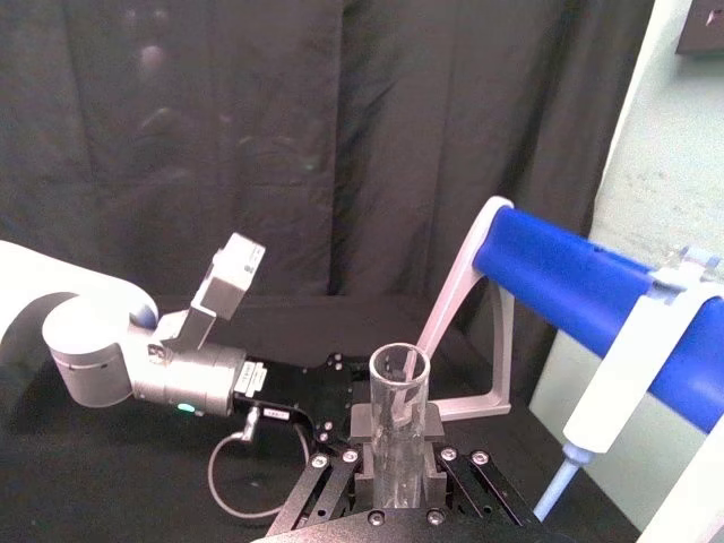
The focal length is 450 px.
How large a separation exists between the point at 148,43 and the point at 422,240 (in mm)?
541

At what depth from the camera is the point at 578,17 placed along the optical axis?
0.716 m

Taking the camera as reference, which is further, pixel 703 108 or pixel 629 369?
pixel 703 108

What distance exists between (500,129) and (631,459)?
63.0cm

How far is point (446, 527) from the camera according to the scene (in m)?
0.097

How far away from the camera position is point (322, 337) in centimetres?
70.9

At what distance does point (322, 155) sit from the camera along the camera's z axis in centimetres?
73.3

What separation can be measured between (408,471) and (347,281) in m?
0.725

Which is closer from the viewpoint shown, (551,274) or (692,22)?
(551,274)

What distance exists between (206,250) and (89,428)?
1.196ft

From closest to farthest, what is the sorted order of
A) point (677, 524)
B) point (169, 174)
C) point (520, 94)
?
1. point (677, 524)
2. point (169, 174)
3. point (520, 94)

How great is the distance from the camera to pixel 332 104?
0.702m

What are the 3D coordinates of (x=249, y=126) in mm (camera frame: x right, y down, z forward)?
(-175, -229, 694)

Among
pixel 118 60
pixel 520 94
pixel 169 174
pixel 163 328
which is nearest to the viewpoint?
pixel 163 328

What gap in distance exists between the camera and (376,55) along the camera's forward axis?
27.56 inches

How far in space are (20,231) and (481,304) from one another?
2.751 ft

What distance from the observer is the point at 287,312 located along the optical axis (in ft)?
2.520

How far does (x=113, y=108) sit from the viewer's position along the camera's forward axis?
653 mm

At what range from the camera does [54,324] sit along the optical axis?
1.111 ft

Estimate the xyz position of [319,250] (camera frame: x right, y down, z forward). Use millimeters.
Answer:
(-75, -39, 808)

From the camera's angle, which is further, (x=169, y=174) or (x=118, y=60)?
(x=169, y=174)

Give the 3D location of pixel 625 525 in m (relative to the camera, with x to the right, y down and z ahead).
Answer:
(0.264, 0.254, 0.442)

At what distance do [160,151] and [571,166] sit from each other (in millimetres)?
707
